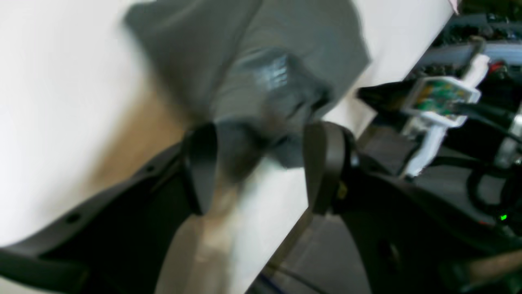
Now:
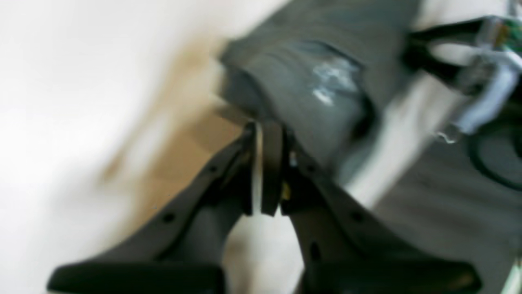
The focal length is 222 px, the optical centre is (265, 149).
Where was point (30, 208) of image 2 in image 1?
out of view
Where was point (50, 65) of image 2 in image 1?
out of view
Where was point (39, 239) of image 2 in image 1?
out of view
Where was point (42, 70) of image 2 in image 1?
out of view
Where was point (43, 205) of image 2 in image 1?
out of view
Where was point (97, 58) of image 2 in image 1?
out of view
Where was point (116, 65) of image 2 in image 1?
out of view
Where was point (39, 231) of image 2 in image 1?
out of view
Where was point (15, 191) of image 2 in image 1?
out of view
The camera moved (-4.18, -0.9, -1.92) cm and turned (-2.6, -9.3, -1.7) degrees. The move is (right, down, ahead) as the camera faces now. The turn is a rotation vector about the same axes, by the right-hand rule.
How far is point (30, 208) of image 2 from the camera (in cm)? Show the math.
Match in image 1: out of view, so can't triangulate
Depth by eye ≈ 12.0 cm
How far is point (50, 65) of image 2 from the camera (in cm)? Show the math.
Match in image 1: out of view, so can't triangulate
Depth by eye ≈ 11.4 cm
